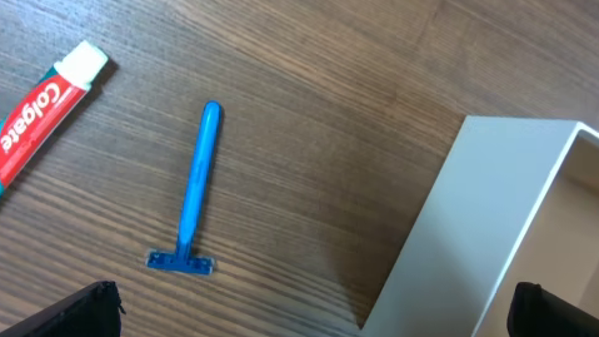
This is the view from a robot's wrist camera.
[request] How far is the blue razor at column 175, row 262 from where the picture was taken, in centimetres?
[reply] It's 26.0 centimeters away.
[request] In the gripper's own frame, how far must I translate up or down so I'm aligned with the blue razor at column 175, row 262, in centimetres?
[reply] You'd move 10.2 centimeters down.
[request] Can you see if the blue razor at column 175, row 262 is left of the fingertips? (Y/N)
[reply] Y
